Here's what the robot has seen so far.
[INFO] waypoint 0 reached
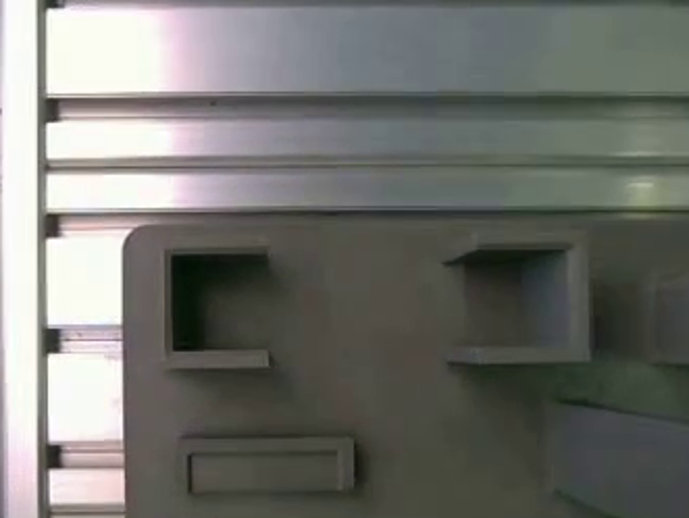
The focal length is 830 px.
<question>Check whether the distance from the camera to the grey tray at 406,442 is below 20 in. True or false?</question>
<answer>True</answer>
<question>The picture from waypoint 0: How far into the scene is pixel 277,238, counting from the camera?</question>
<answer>11.1 in</answer>
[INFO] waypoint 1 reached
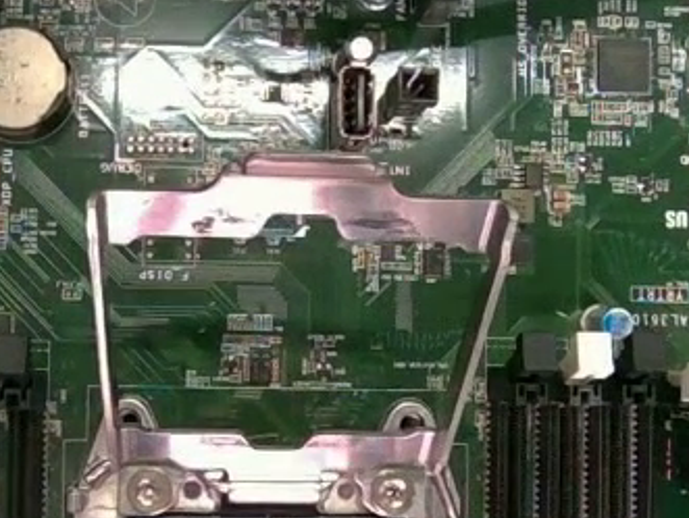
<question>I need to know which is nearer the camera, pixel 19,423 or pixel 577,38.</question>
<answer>Pixel 19,423</answer>
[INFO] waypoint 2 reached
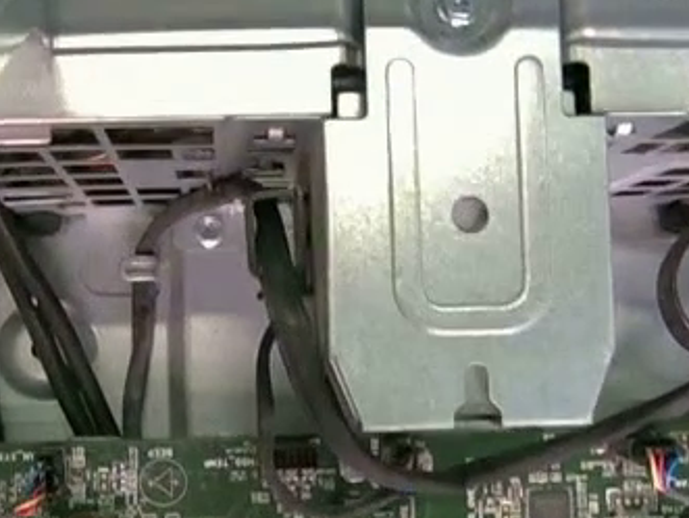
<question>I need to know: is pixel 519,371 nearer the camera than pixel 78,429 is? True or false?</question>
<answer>True</answer>
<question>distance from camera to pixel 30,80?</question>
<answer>5.4 in</answer>
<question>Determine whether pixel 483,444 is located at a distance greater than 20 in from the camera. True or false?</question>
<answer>False</answer>
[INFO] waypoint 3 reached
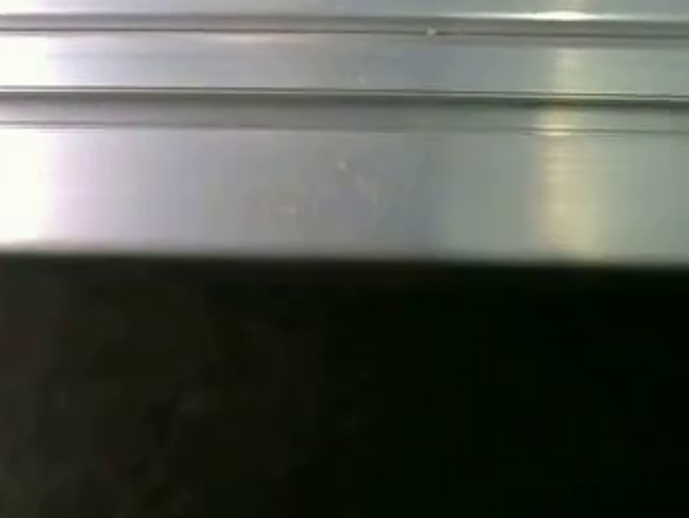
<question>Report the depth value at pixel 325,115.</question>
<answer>7.7 in</answer>
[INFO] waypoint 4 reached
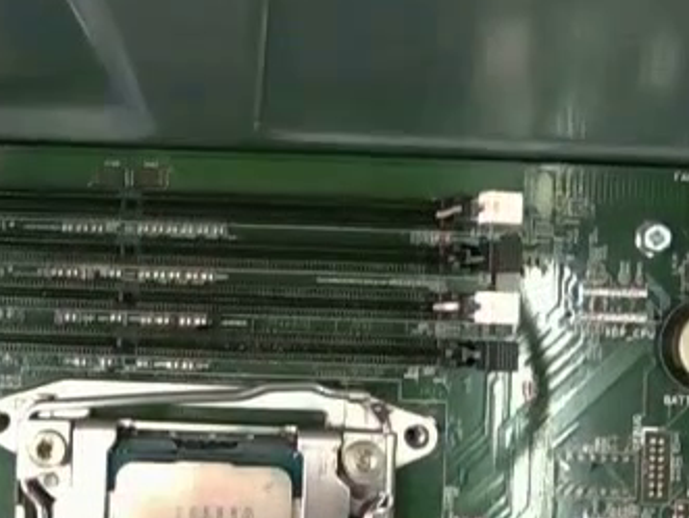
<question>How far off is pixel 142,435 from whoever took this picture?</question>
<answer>7.0 in</answer>
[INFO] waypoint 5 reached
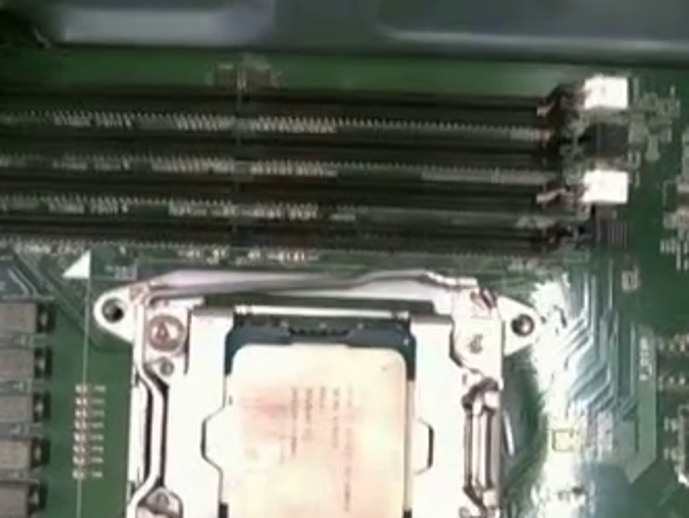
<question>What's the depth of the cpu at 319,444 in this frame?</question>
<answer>7.2 in</answer>
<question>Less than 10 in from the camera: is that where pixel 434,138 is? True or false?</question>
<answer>True</answer>
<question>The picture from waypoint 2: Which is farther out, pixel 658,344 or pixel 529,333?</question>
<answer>Pixel 658,344</answer>
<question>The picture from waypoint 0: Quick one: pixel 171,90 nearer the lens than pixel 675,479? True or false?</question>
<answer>False</answer>
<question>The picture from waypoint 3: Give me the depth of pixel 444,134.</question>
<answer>7.7 in</answer>
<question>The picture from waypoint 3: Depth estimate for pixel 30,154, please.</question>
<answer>7.4 in</answer>
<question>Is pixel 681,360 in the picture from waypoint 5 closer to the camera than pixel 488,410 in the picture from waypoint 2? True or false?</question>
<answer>False</answer>
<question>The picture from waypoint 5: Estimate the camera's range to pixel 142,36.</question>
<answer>7.7 in</answer>
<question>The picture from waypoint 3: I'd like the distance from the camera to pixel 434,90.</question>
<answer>7.8 in</answer>
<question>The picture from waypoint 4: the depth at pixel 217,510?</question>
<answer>6.9 in</answer>
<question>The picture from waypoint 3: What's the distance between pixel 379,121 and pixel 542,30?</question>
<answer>1.7 in</answer>
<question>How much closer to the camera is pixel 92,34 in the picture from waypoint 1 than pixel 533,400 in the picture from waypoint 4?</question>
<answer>1.2 in</answer>
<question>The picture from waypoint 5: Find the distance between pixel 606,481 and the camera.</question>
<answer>7.8 in</answer>
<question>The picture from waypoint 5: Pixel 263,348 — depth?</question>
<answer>7.2 in</answer>
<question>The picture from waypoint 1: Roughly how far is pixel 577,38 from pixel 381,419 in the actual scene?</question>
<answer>3.5 in</answer>
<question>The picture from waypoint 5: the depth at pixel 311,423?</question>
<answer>7.2 in</answer>
